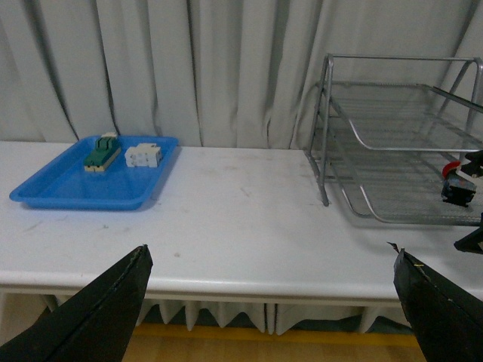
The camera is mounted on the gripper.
1. How far ahead along the tool axis is the button at (454, 185) from the TCP (millimeters)?
279
2. Say whether the arm needs to shift left or right to align with the button at (454, 185).
right
